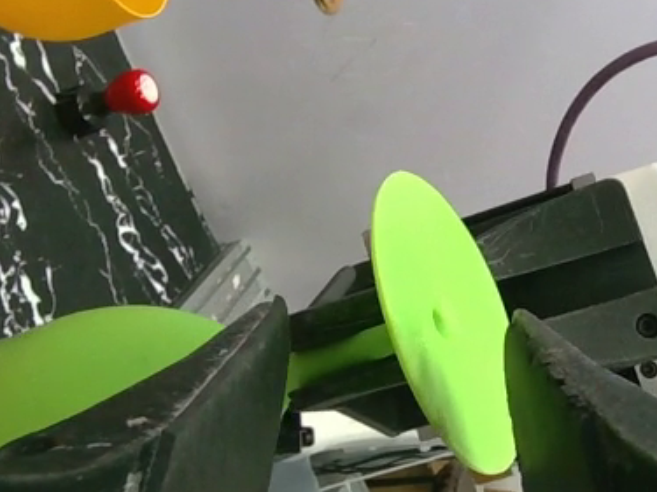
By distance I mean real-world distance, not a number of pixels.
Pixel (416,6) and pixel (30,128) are 346 mm apart.
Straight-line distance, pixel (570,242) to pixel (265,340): 125 mm.
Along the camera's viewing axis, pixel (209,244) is 748 mm out.
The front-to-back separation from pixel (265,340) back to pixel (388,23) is 522 mm.
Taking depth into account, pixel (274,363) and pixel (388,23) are 570 mm apart.
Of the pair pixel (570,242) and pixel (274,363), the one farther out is pixel (570,242).
